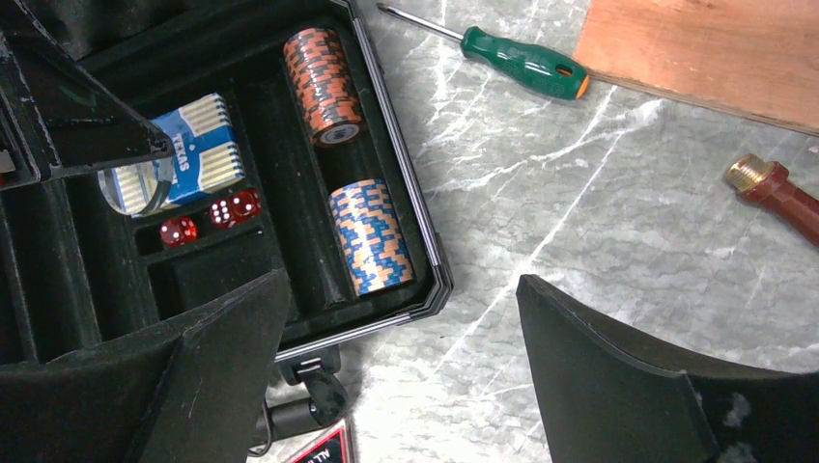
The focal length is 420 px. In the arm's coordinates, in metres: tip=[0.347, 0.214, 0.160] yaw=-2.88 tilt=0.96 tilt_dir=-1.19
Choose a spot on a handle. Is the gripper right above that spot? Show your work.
Handle: at (541, 68)
Going straight down, the gripper lands at: (436, 274)
Gap right in the image ≈ 0.065 m
Gap up in the image ≈ 0.131 m
Image right, in the arm's axes = (cos(yaw), sin(yaw)) = (cos(-2.88), sin(-2.88)) = (-0.966, -0.259)
Image up, in the arm's axes = (-sin(yaw), cos(yaw)) = (0.259, -0.966)
Move = gap right * image right + gap up * image up = 0.065 * (-0.966, -0.259) + 0.131 * (0.259, -0.966) = (-0.029, -0.143) m
Goal = tip + move = (0.347, 0.214) + (-0.029, -0.143) = (0.318, 0.071) m
Length of the move = sqrt((-0.029)^2 + (-0.143)^2) = 0.146 m
Lined up (within 0.02 m)? 0.146 >= 0.02, so no
